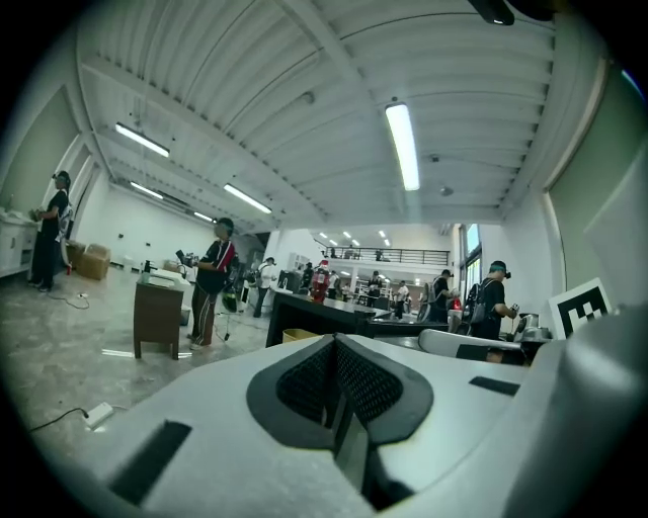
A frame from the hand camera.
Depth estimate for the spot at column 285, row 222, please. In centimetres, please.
About 452 cm.
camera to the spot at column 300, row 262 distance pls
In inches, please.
I'd estimate 203 in.
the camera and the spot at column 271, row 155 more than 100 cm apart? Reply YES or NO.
YES.
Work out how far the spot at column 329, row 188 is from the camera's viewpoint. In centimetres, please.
I'd say 277 cm.
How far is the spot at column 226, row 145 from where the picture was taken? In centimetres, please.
Looks like 171 cm.
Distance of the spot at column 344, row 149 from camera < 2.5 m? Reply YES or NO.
YES.
